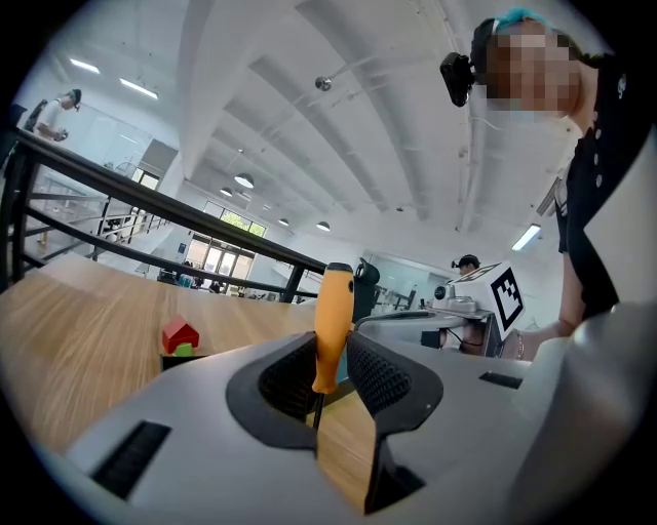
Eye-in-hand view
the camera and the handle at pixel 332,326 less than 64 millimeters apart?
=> no
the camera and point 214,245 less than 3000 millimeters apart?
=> no
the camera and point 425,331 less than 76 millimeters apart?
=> no
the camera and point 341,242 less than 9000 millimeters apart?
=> yes
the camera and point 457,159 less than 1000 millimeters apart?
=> no
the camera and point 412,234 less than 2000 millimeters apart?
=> no
